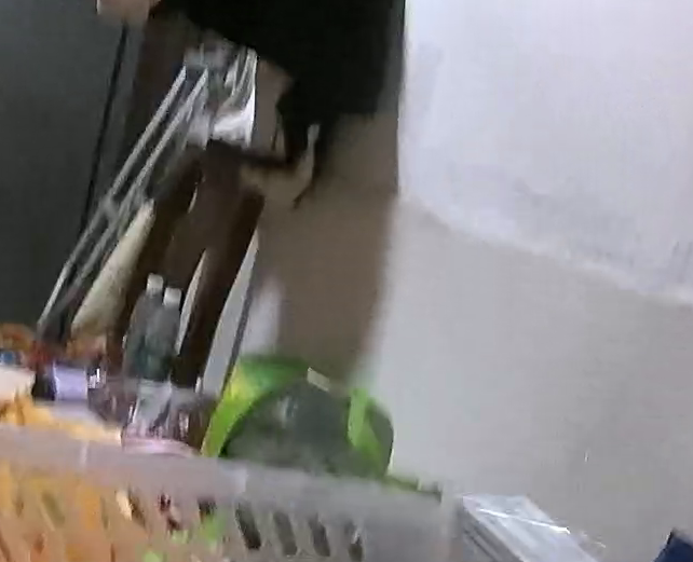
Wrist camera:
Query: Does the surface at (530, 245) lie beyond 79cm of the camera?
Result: Yes.
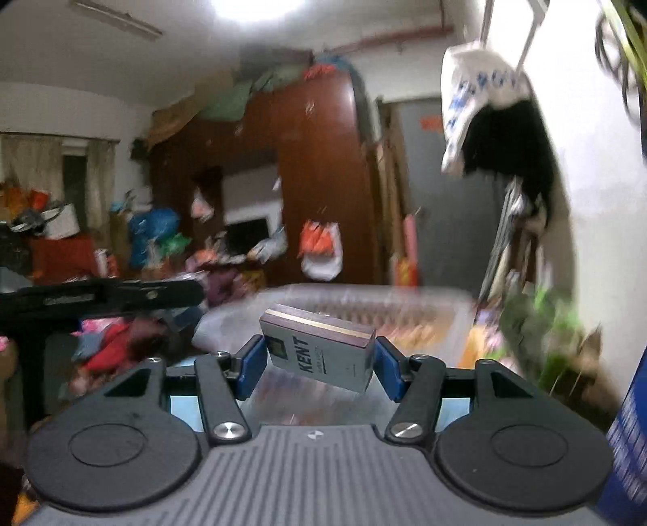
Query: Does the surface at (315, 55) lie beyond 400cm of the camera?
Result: No.
